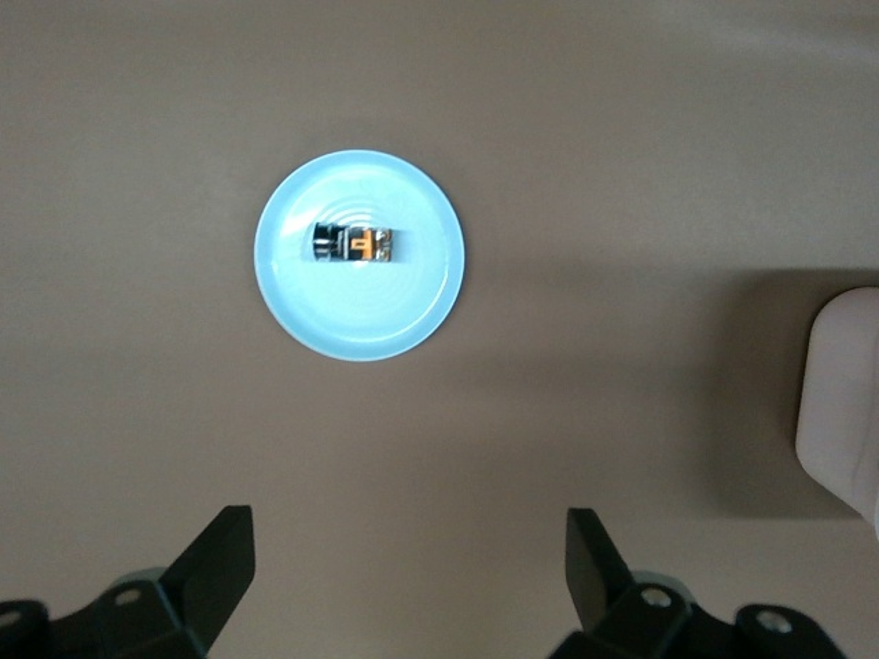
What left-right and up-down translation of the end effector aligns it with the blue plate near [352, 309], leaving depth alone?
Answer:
Left by 3.0 inches / up by 2.2 inches.
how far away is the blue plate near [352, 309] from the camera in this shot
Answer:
Approx. 19.4 inches.
